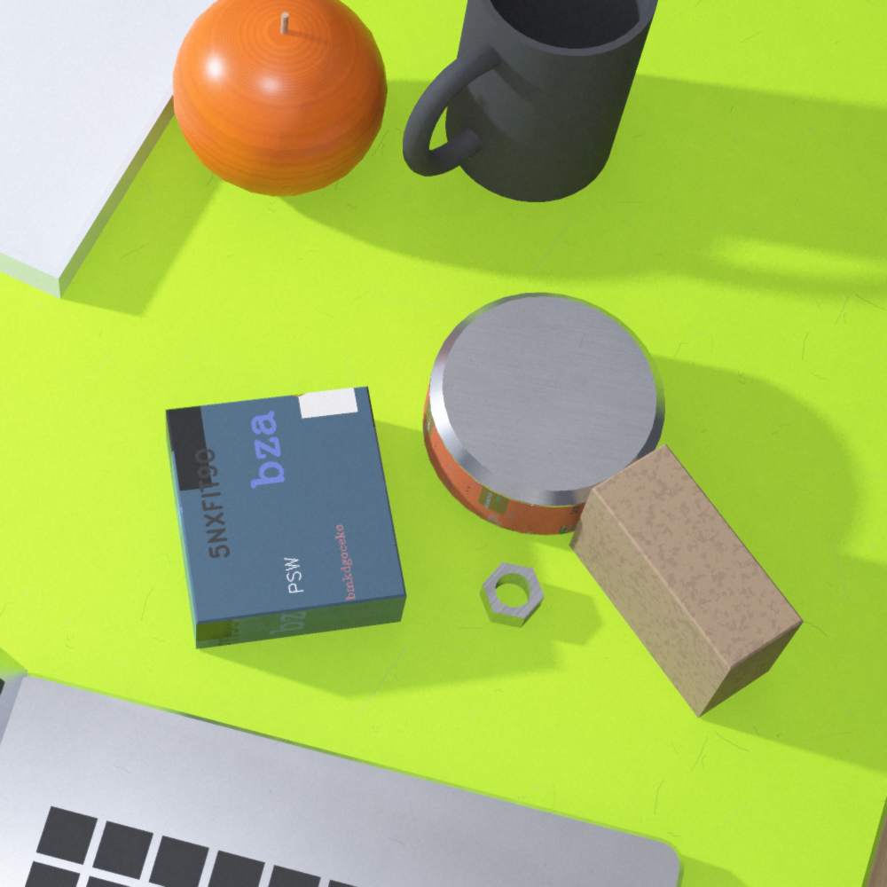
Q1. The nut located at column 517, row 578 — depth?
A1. Looks like 803 mm.

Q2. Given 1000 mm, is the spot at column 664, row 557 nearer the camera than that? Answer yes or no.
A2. yes

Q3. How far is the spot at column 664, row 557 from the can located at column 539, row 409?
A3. Just about 75 mm.

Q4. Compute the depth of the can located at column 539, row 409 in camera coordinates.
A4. Looks like 800 mm.

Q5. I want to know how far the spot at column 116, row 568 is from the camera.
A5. It's 795 mm away.

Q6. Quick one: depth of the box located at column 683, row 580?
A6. Estimated at 759 mm.

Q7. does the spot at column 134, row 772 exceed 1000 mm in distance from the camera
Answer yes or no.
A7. no

